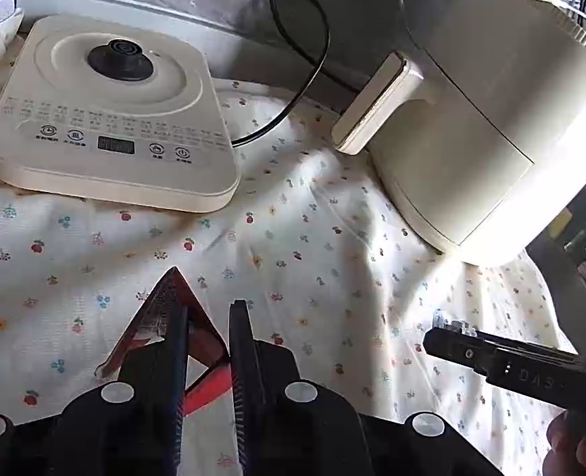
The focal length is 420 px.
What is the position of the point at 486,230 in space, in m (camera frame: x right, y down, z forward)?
(0.189, -0.005, 0.373)

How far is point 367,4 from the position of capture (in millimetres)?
425

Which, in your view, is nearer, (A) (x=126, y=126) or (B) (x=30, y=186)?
(B) (x=30, y=186)

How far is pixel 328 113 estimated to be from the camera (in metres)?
0.44

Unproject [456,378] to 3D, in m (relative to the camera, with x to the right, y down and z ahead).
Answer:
(0.136, 0.112, 0.305)

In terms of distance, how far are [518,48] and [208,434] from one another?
1.164ft

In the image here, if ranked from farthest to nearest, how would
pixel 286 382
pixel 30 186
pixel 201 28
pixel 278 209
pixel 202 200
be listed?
pixel 201 28 > pixel 278 209 > pixel 202 200 > pixel 30 186 > pixel 286 382

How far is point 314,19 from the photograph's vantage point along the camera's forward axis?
42.3cm

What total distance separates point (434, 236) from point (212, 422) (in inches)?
10.88

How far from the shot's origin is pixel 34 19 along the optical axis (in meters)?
0.30

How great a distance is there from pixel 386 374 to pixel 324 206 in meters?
0.15

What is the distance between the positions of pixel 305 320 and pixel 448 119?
222 millimetres

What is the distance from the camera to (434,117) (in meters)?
0.36

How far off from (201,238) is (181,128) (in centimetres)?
8.9

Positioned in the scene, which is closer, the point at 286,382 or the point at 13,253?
the point at 286,382

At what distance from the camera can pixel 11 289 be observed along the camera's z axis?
172 mm

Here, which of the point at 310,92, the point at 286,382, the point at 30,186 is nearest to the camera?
the point at 286,382

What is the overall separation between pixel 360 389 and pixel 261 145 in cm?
22.7

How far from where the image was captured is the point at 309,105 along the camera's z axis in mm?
426

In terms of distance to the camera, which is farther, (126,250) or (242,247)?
(242,247)

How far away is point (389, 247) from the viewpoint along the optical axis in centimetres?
36.1

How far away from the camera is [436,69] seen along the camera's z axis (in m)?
0.36

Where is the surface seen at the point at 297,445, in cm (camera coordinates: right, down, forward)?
(0.2, 3.7, 6.8)
